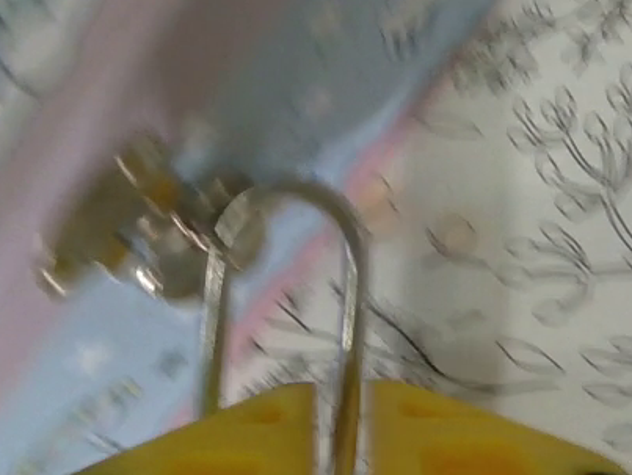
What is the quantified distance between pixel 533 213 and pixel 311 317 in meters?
0.050

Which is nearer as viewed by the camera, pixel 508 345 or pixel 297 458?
pixel 297 458

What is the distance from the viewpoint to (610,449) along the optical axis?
0.105 meters

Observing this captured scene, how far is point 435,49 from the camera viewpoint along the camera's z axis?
11.8 centimetres

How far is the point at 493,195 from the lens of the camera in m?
0.118

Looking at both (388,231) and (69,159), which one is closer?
(69,159)

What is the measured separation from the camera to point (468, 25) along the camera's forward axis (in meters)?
0.122

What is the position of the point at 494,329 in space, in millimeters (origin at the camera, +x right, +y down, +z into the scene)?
(33, 17, 115)

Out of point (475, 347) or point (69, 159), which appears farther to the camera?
point (475, 347)

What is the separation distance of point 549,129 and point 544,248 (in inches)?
0.91

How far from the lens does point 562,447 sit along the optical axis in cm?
7.2

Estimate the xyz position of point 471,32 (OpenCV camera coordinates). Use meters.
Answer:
(0.032, -0.043, 0.123)

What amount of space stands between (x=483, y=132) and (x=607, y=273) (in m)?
0.035

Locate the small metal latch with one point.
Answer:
[134, 231]

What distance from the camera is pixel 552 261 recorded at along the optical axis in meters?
0.112

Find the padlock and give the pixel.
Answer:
[352, 309]

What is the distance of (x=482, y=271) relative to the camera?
117 mm

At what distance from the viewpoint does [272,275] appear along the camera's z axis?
134 millimetres
